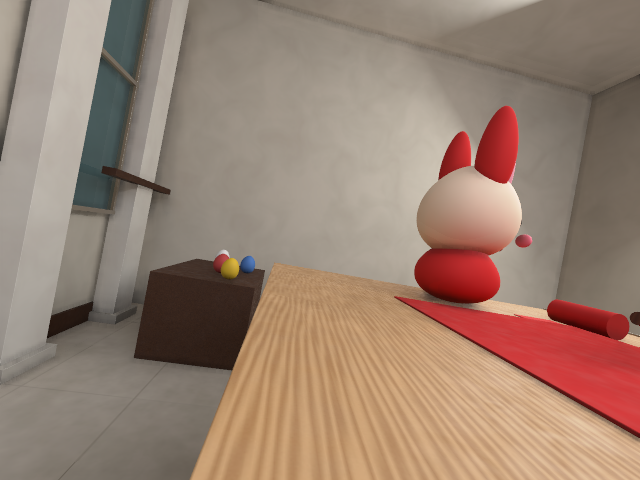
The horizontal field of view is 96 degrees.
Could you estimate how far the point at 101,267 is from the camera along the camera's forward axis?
7.318ft

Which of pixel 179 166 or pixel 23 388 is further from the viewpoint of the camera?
pixel 179 166

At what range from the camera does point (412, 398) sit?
0.300 meters

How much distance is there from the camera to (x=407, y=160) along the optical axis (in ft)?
10.226

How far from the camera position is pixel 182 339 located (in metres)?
1.814

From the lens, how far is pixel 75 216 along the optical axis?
6.249 ft

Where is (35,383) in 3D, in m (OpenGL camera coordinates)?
(-1.369, -0.691, -1.384)

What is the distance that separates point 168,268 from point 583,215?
13.815 ft

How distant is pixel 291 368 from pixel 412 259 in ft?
9.886

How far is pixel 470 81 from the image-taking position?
3189 mm

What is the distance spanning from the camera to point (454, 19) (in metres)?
2.694

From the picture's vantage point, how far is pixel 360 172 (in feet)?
10.028

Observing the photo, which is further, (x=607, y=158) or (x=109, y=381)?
(x=607, y=158)

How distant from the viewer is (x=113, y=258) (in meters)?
2.240

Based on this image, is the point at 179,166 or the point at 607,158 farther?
the point at 607,158

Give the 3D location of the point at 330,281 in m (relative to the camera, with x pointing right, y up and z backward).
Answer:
(0.040, -0.159, -1.103)

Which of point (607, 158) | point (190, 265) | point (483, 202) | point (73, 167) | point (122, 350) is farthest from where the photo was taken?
point (607, 158)

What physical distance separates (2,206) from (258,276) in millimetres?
1477

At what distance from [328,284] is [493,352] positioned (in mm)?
574

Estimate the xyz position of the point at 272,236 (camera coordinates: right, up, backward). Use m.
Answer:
(-0.489, 0.036, -2.957)

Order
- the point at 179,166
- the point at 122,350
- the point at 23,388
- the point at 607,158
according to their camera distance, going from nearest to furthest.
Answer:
the point at 23,388
the point at 122,350
the point at 179,166
the point at 607,158

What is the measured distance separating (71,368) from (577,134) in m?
5.094

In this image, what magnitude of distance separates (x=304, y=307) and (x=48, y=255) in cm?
166.8
